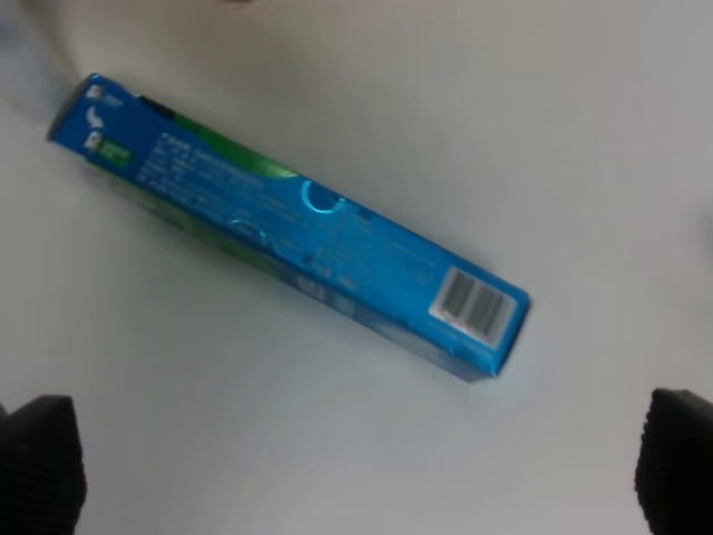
[request] What's the distance from my viewpoint to pixel <662, 69>, in centimetres? Round it.
[reply] 45 cm
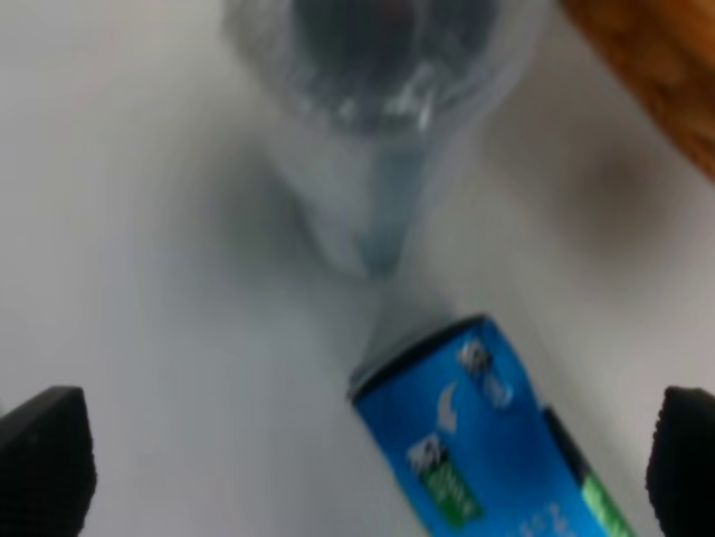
[request] What's the distance from my viewpoint to pixel <259, 154>, in centimetres? Round it.
[reply] 24 cm
